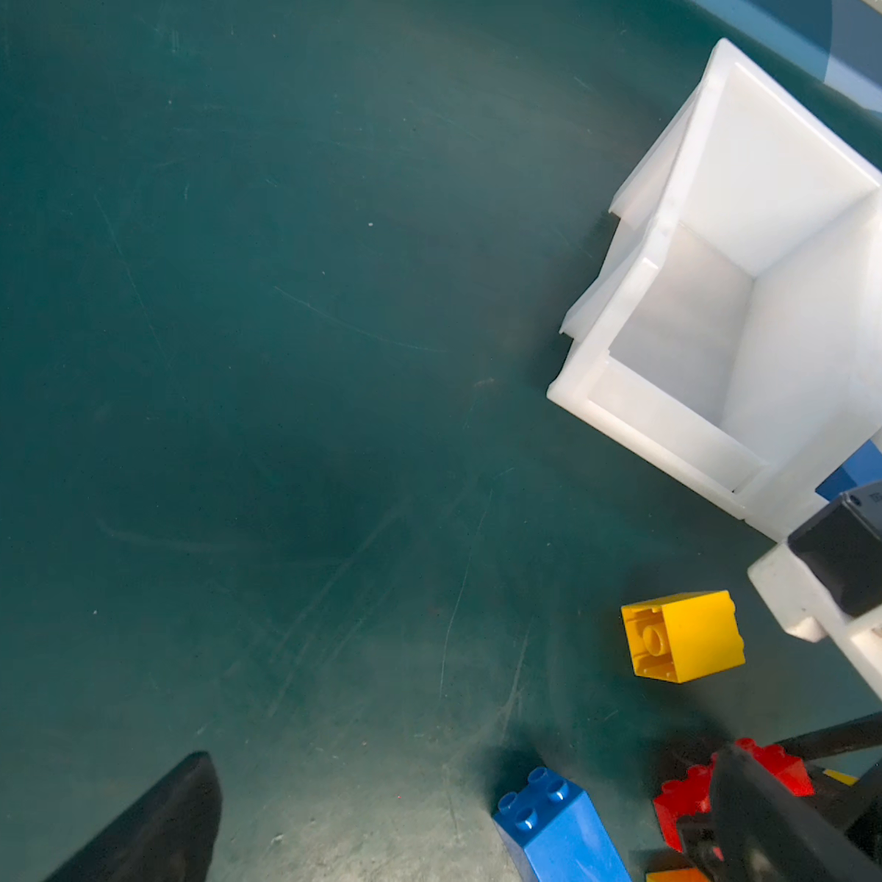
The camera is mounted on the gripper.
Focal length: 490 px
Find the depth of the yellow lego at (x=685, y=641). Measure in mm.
217 mm

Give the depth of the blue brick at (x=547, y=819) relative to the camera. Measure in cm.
18.4 cm

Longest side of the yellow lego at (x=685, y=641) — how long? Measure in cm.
4.8 cm

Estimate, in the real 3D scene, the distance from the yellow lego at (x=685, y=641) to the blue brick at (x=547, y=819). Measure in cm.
8.9 cm

